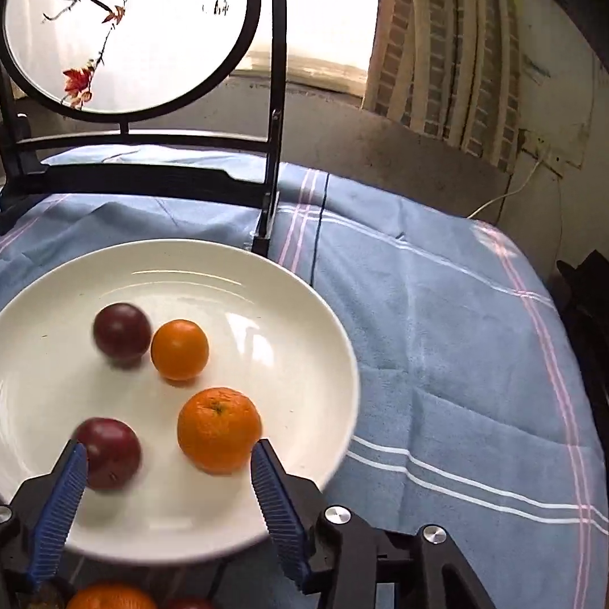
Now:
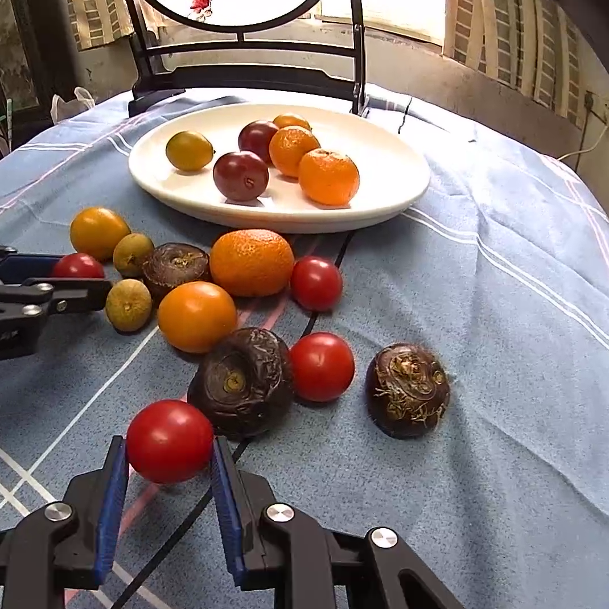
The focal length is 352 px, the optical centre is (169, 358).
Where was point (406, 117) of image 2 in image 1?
[322, 215]
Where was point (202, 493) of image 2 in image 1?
out of view
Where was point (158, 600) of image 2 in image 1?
out of view
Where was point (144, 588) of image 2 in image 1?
out of view
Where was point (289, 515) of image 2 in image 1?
on the gripper
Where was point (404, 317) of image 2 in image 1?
out of view
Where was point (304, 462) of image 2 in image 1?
out of view
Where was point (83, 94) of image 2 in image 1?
out of view
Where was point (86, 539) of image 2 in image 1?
on the gripper
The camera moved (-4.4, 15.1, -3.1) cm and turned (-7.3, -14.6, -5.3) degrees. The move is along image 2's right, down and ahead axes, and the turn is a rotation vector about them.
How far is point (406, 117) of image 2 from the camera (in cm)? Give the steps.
Match in image 1: (322, 215)
Lens distortion: too large to triangulate
Depth ≈ 33.8 cm
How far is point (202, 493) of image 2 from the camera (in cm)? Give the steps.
Match in image 1: out of view, so can't triangulate
Depth ≈ 13.4 cm
